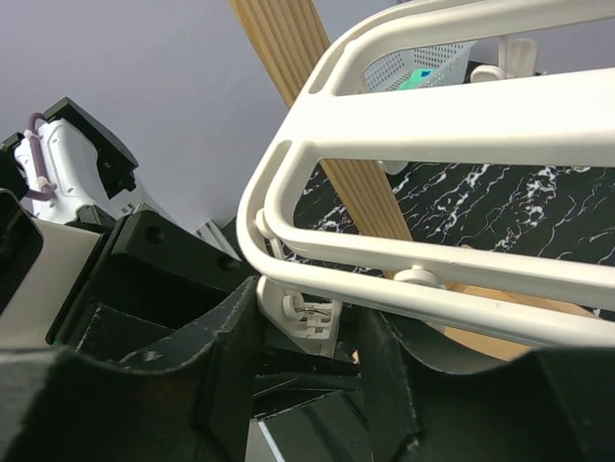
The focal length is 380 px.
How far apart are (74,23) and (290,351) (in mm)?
784

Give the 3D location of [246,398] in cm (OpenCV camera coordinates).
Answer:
(-1.9, 4.7, 10.7)

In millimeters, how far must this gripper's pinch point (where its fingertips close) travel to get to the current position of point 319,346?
27

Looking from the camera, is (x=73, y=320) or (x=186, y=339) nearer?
(x=186, y=339)

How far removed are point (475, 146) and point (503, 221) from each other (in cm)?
58.1

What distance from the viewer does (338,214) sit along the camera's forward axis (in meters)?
0.792

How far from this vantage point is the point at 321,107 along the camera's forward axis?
14.4 centimetres

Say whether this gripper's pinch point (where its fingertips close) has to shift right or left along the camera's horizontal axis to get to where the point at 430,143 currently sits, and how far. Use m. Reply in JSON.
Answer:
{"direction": "right", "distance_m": 0.038}

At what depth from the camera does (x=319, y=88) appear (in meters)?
0.155

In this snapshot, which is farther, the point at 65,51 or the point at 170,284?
the point at 65,51

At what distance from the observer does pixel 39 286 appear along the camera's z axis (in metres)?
0.143

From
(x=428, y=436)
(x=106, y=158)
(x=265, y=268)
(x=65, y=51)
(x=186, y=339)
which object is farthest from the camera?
(x=65, y=51)

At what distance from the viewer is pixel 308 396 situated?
0.176 m

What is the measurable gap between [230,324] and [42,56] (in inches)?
31.51

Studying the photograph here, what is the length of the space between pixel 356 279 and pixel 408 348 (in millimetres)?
28

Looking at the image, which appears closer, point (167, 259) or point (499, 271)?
point (499, 271)

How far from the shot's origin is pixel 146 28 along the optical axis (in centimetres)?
71.6

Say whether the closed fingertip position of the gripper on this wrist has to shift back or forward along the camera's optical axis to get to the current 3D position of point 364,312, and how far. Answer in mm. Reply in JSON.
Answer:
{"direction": "back", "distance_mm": 37}

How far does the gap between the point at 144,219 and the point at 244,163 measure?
0.822 metres

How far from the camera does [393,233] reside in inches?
16.34

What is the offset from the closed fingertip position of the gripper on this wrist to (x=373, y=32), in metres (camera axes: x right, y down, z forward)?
(0.029, -0.109, 0.016)

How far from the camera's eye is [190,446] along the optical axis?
0.215ft

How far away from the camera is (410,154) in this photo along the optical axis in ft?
0.394

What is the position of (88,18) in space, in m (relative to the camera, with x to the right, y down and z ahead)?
(-0.399, -0.388, 0.667)

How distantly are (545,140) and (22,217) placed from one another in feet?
0.561

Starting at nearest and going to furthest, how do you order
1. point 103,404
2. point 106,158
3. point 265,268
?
point 103,404 < point 265,268 < point 106,158

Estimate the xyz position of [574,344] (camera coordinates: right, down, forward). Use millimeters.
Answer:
(58, 24, 81)
